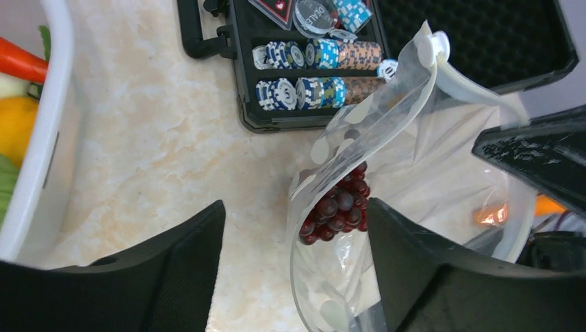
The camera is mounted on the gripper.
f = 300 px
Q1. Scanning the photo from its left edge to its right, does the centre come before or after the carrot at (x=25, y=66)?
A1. after

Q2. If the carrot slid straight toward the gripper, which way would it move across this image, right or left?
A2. right

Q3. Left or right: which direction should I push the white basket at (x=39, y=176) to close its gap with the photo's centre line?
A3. right

